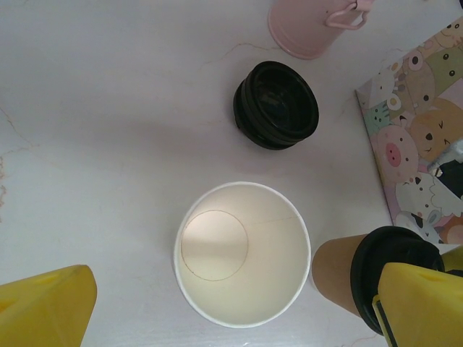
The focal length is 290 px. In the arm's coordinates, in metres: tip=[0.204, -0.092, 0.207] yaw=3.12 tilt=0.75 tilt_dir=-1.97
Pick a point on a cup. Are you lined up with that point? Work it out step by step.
Cup: at (241, 251)
Where the gripper would land if lowered vertically: (171, 255)
Offset right in the image ≈ 0.060 m
Offset up in the image ≈ 0.003 m
Image right, in the arm's axes = (cos(yaw), sin(yaw)) = (cos(3.12), sin(3.12)) = (-1.000, 0.022)
Image up, in the arm's axes = (-sin(yaw), cos(yaw)) = (-0.022, -1.000)
Move = offset right × image right + offset up × image up = 0.060 × (-1.000, 0.022) + 0.003 × (-0.022, -1.000) = (-0.060, -0.002) m
Goal = tip + move = (0.204, -0.092) + (-0.060, -0.002) = (0.144, -0.094) m
Distance to move = √((-0.060)² + (-0.002)²) = 0.060 m
Lined up (within 0.02 m)? 0.060 ≥ 0.02, so no
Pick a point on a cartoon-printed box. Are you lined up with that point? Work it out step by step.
Cartoon-printed box: at (410, 103)
Where the gripper would land if lowered vertically: (171, 255)
Offset right in the image ≈ 0.235 m
Offset up in the image ≈ 0.153 m
Image right, in the arm's axes = (cos(yaw), sin(yaw)) = (cos(3.12), sin(3.12)) = (-1.000, 0.022)
Image up, in the arm's axes = (-sin(yaw), cos(yaw)) = (-0.022, -1.000)
Move = offset right × image right + offset up × image up = 0.235 × (-1.000, 0.022) + 0.153 × (-0.022, -1.000) = (-0.238, -0.148) m
Goal = tip + move = (0.204, -0.092) + (-0.238, -0.148) = (-0.034, -0.240) m
Distance to move = √((-0.238)² + (-0.148)²) = 0.280 m
Lined up (within 0.02 m)? 0.280 ≥ 0.02, so no
